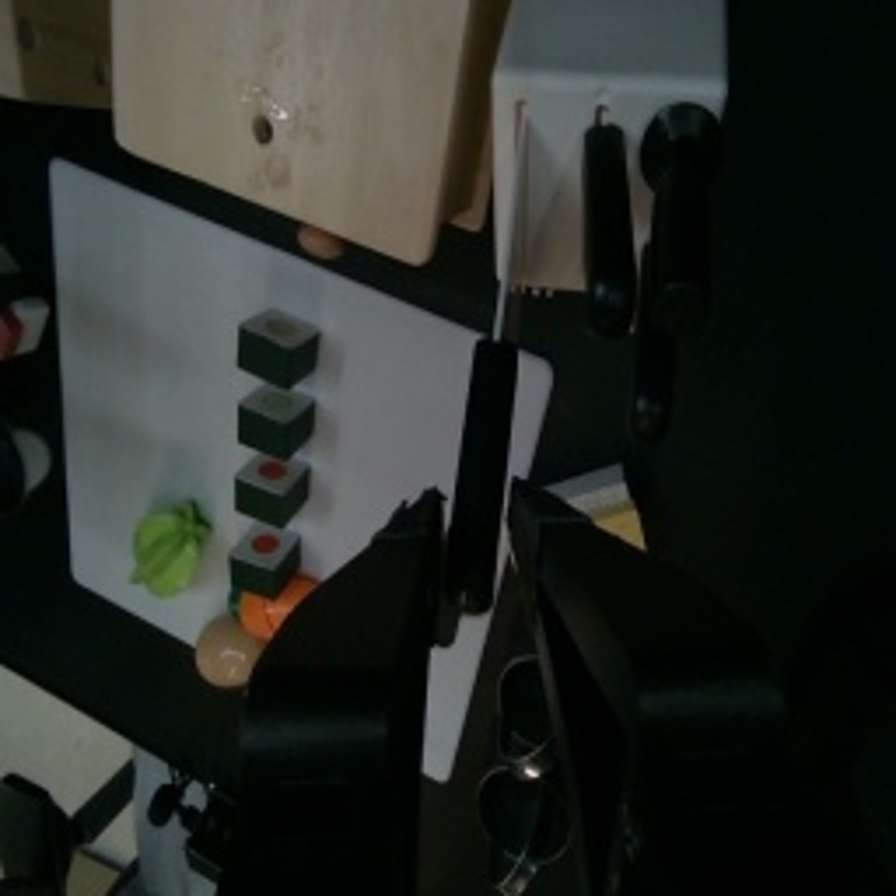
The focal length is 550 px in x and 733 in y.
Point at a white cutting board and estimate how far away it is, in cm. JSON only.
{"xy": [155, 295], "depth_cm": 37.9}
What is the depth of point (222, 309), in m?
0.368
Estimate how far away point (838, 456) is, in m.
0.294
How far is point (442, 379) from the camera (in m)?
0.341
